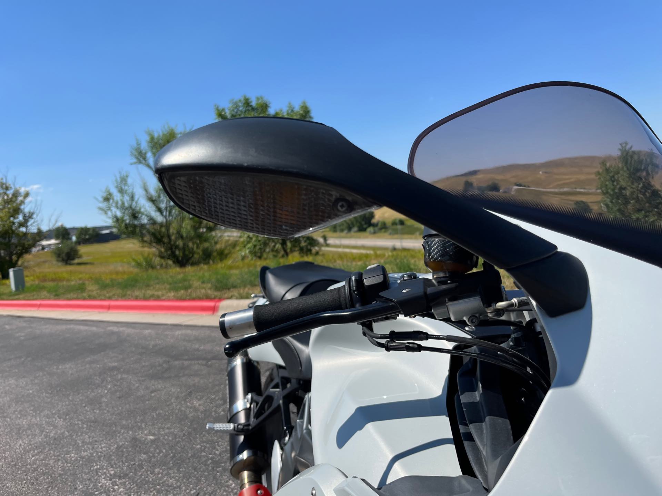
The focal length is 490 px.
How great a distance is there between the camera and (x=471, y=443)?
41.1 inches

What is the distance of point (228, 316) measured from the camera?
110cm

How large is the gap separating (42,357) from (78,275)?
15640mm

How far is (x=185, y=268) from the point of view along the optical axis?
15.2 metres

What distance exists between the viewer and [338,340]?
67.1 inches

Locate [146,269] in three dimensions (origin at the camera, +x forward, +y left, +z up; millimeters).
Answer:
(21141, 7877, -936)

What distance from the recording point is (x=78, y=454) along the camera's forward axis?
3070 mm

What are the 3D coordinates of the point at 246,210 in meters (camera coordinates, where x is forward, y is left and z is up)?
(0.90, 0.15, 0.07)

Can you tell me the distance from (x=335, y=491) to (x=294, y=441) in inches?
31.4

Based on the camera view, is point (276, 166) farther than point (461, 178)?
No

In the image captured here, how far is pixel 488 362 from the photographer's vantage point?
1.09 metres

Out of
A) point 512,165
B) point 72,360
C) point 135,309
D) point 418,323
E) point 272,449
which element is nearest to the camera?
point 512,165

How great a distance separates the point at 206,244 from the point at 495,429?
73.4 feet

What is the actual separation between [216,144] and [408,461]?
0.81 meters

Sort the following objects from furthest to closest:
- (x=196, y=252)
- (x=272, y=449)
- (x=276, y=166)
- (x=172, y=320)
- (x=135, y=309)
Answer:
(x=196, y=252) → (x=135, y=309) → (x=172, y=320) → (x=272, y=449) → (x=276, y=166)

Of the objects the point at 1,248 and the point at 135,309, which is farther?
the point at 1,248

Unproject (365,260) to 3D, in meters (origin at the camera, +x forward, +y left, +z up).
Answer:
(10.38, -0.73, -0.27)

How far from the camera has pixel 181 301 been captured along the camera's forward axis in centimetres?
744

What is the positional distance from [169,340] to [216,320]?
2.69ft

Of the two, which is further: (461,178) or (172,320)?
(172,320)

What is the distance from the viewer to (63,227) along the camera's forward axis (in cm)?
6644

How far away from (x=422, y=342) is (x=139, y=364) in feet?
12.8

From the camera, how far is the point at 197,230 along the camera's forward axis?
22141mm
